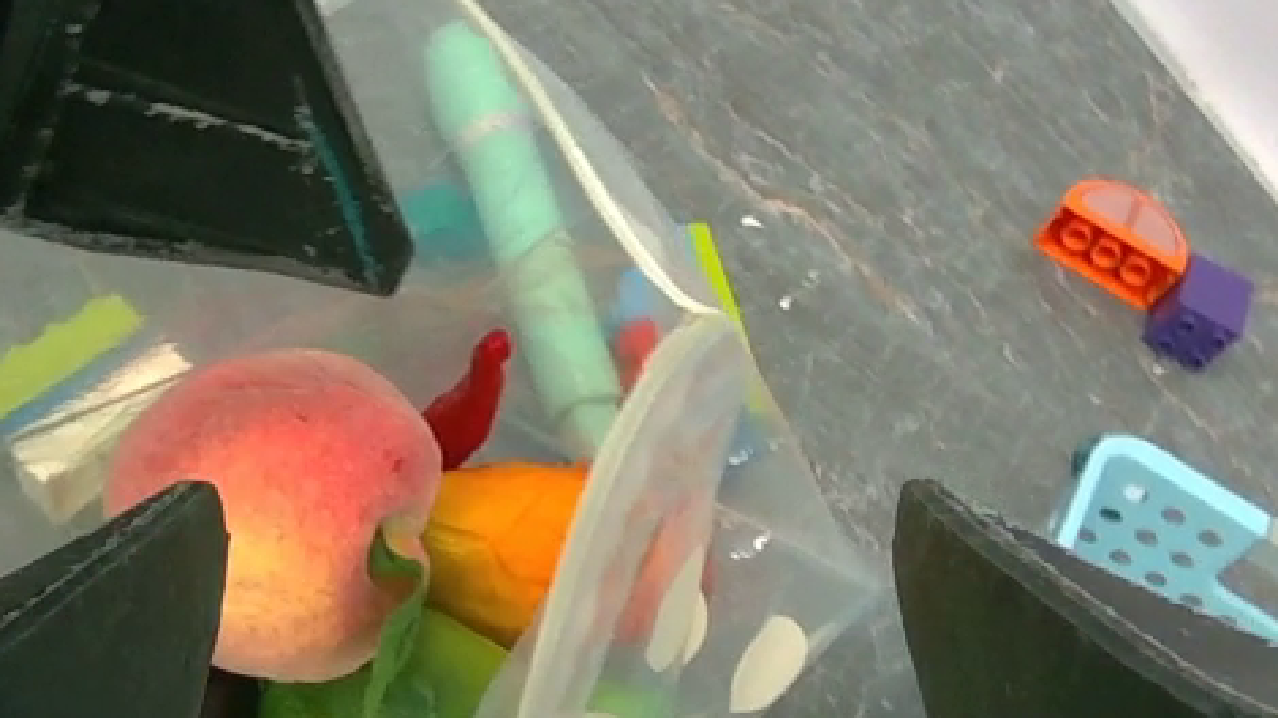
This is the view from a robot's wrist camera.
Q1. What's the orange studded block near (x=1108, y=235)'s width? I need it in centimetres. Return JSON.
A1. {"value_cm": 6.4}

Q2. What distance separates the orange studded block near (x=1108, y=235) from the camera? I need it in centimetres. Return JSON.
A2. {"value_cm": 56.0}

